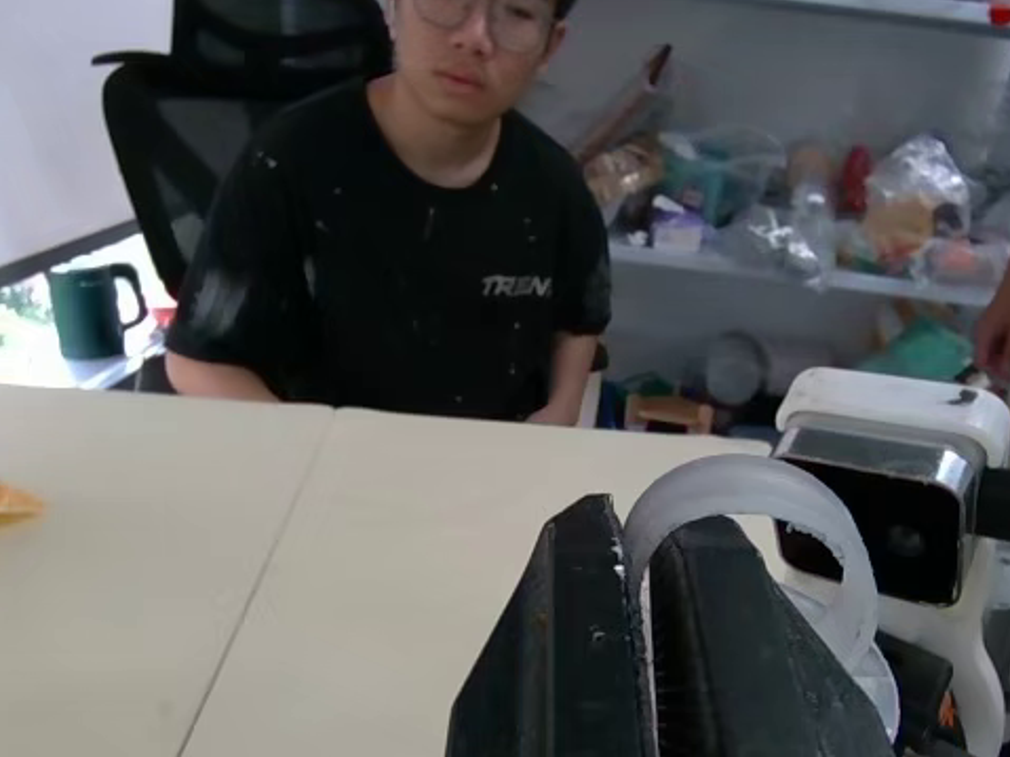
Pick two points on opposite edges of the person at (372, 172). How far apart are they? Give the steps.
True size ≈ 40.1 cm
Opposite edges: (236, 161), (589, 190)
Apparent size = sqrt((589 - 236)^2 + (190 - 161)^2) = 354 px
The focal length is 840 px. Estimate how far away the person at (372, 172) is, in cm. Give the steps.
Depth = focal length * true size / apparent size = 840 * 40.1 / 354 = 95.2 cm
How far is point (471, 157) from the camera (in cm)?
89.1
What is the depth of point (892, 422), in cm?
17.3
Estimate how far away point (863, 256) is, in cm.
152.2
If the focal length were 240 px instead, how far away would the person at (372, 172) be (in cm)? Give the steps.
Depth = focal length * true size / apparent size = 240 * 40.1 / 354 = 27.2 cm
